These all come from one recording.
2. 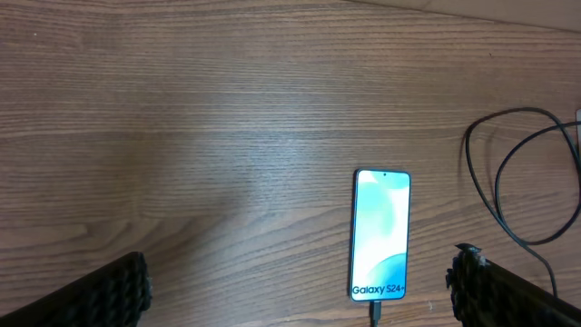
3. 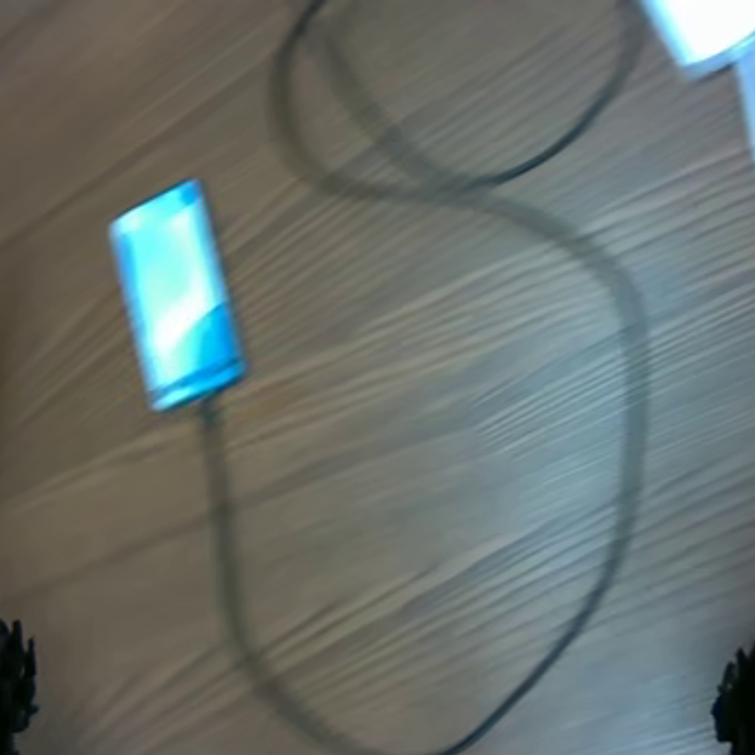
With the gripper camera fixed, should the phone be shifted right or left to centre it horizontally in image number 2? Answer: left
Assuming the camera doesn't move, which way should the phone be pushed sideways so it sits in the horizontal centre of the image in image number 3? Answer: right
